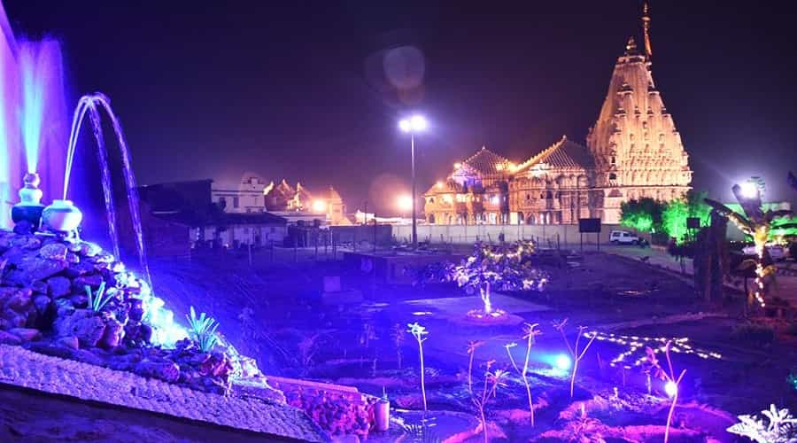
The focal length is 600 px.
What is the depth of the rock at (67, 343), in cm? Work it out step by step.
Edge pixels: (56, 341), (79, 345)
True span ≈ 29.7 cm
Span in pixels = √((79 - 56)² + (345 - 341)²) = 23 px
Distance from the camera = focal length × true span / span in pixels = 600 × 29.7 / 23 = 774.8 cm
